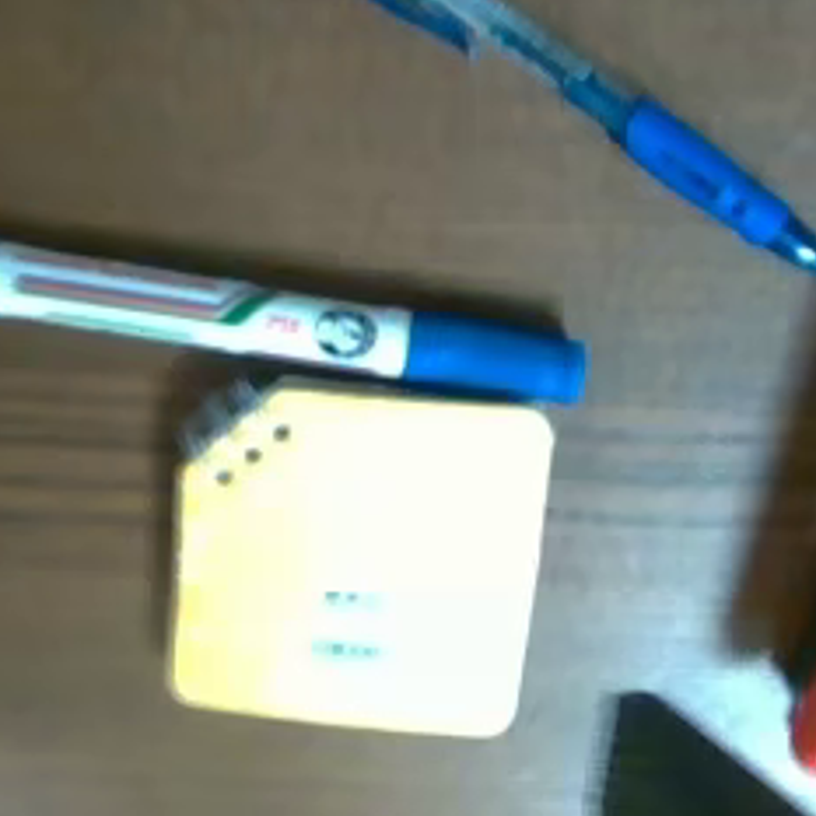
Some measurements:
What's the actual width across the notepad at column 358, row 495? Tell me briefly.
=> To fit around the notepad at column 358, row 495, the fingers should spread 8.0 centimeters.
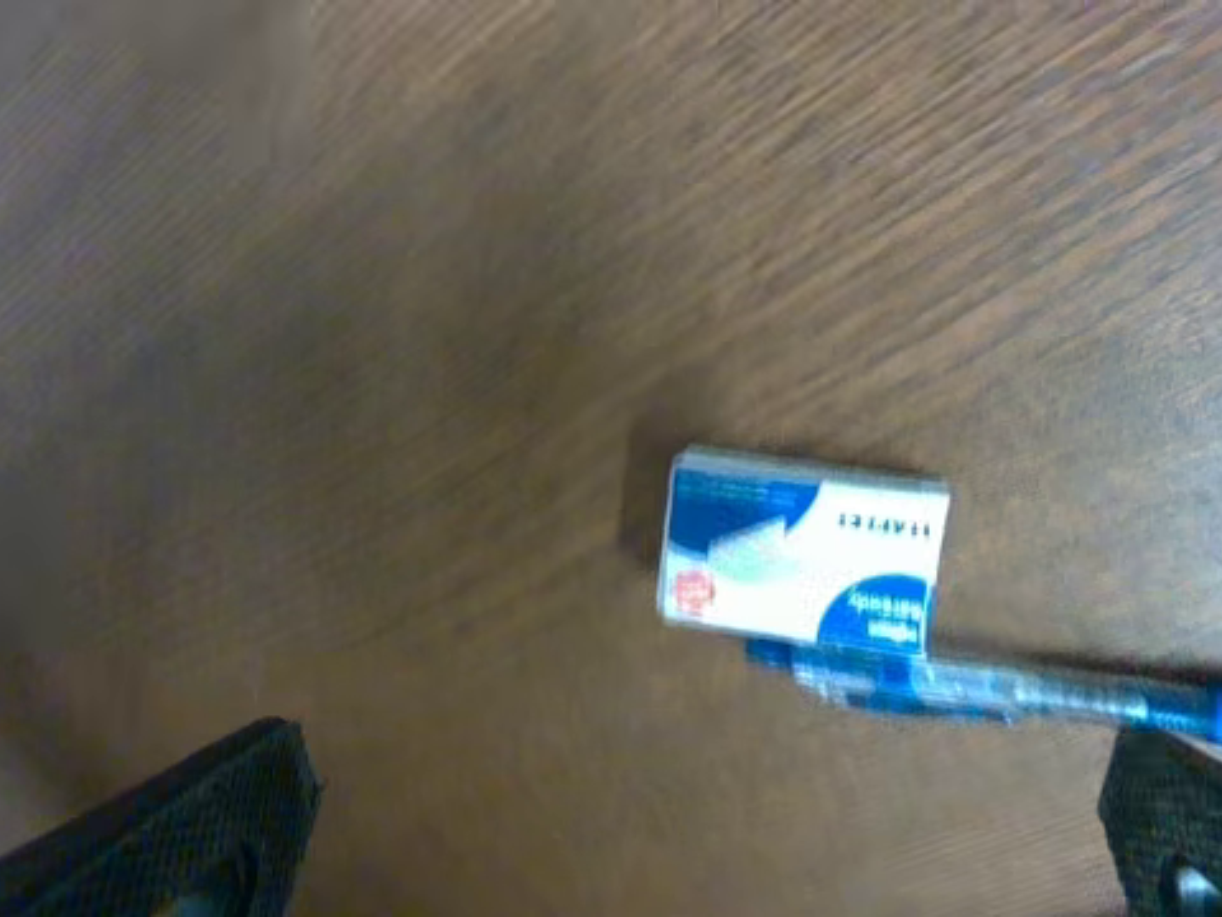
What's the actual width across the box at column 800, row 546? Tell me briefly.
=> To fit around the box at column 800, row 546, the fingers should spread 3.4 centimeters.
